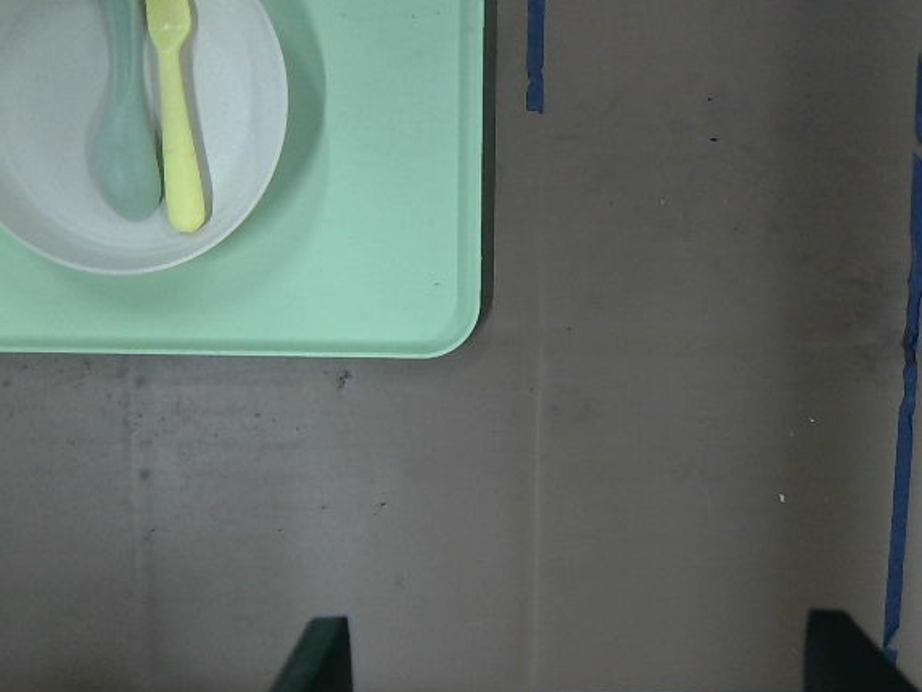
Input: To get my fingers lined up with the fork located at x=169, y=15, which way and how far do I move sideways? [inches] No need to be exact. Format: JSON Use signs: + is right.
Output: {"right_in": -8}
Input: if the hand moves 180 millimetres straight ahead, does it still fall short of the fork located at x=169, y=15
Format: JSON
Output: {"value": true}
